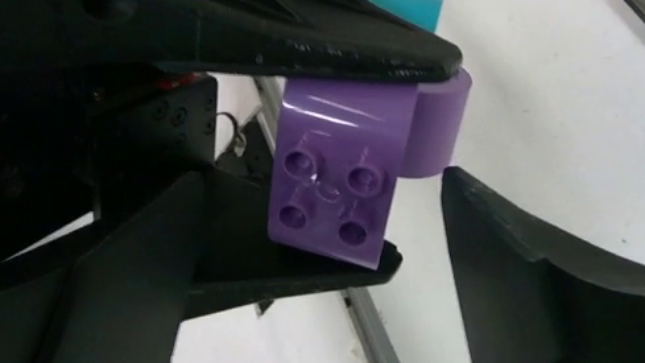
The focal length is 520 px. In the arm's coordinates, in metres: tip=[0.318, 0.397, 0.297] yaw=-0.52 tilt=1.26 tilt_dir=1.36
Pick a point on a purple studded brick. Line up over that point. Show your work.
Purple studded brick: pixel (344, 131)
Going straight down, the gripper lands at: (321, 179)
Error right in the image: about 0.024 m
Error up in the image: about 0.008 m
Image right, in the arm's axes = (cos(yaw), sin(yaw)) = (cos(-0.52), sin(-0.52)) = (0.868, -0.497)
Image up, in the arm's axes = (-sin(yaw), cos(yaw)) = (0.497, 0.868)
Move = error right * image right + error up * image up = 0.024 * (0.868, -0.497) + 0.008 * (0.497, 0.868) = (0.025, -0.005) m
Target = tip + move = (0.318, 0.397) + (0.025, -0.005) = (0.343, 0.392) m
Distance to move = sqrt(0.025^2 + (-0.005)^2) = 0.025 m
Lined up to begin with (within 0.02 m)? 0.025 >= 0.02, so no
